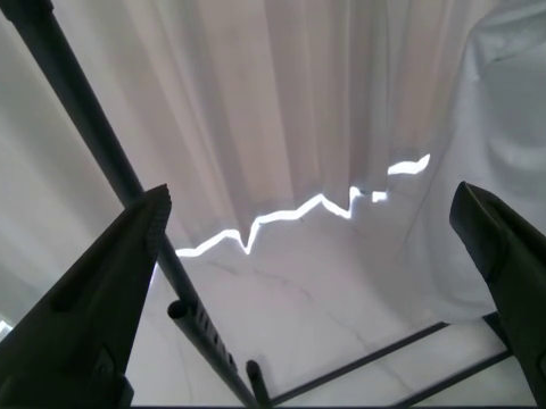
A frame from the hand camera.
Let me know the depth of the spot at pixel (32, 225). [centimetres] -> around 109.2 centimetres
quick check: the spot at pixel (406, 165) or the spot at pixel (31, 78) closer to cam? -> the spot at pixel (31, 78)
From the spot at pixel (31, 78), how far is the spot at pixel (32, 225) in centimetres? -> around 45.2 centimetres
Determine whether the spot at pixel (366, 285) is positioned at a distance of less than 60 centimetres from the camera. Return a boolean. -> false
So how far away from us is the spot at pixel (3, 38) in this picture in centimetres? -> around 78.2 centimetres
